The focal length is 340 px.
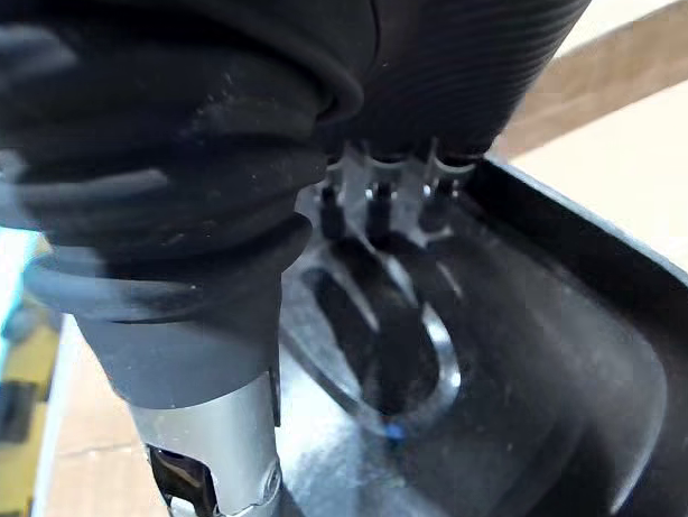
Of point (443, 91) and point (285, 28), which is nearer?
point (285, 28)

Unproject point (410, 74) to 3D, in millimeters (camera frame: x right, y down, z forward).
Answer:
(14, -38, 72)

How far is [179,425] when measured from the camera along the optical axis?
6.6 cm

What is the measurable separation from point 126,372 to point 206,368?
1.4 cm

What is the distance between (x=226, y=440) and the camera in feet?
0.231

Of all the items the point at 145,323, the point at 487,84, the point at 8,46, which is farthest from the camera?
the point at 487,84

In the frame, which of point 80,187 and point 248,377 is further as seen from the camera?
point 248,377

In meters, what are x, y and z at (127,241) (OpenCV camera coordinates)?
(-0.032, -0.002, 0.050)

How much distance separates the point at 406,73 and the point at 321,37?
31mm

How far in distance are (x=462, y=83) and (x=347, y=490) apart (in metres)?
0.135

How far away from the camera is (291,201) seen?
0.066 meters

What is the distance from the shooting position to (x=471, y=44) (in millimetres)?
64

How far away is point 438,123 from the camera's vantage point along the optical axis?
0.299ft

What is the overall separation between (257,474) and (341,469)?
2.36 inches

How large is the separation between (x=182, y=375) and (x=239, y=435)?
21 mm

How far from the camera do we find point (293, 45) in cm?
4.5

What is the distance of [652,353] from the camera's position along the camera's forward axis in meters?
0.138

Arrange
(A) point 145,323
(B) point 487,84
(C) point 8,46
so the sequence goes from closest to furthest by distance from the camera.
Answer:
1. (C) point 8,46
2. (A) point 145,323
3. (B) point 487,84

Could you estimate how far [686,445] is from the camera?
0.118 meters

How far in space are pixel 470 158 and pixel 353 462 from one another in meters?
0.118

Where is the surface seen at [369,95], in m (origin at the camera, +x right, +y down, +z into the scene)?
(0.006, -0.037, 0.080)

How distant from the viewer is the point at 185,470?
0.233 ft
